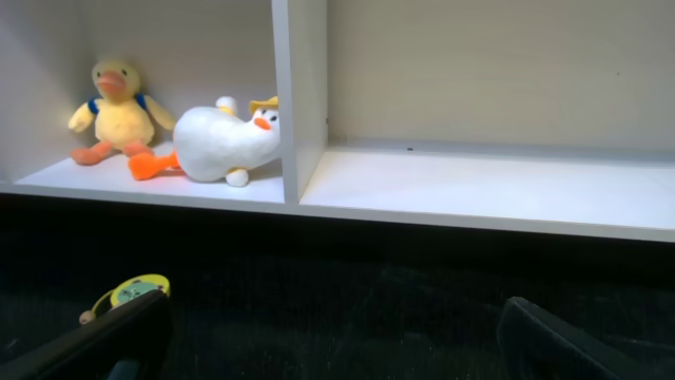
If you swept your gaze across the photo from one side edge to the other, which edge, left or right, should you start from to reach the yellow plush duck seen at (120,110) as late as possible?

right

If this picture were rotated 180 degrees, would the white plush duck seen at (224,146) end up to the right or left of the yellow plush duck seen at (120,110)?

left

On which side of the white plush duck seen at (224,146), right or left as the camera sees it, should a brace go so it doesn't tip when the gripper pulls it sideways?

right

